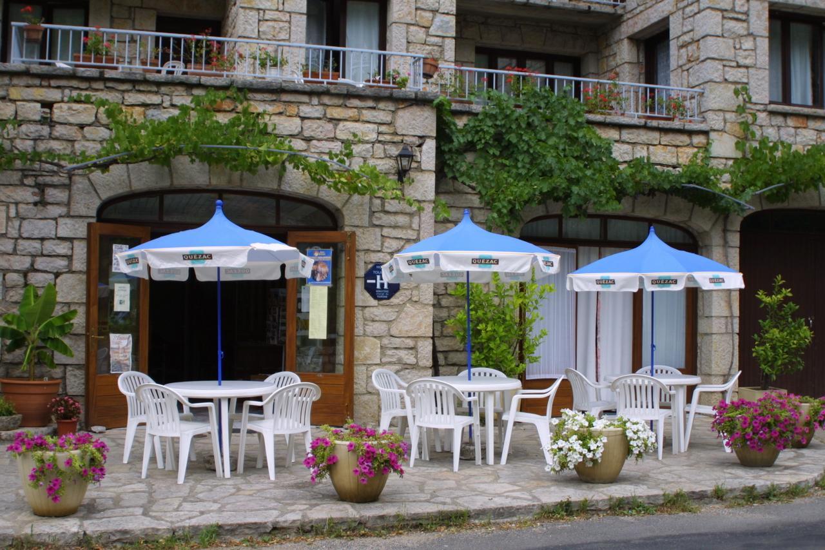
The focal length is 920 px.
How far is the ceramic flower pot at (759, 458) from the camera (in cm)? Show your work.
Edges: (733, 452), (780, 452)
Real size: about 40.6 cm
Size in pixels = 780 - 733 = 47 px
Depth = focal length * real size / size in pixels = 920 * 40.6 / 47 = 794.7 cm
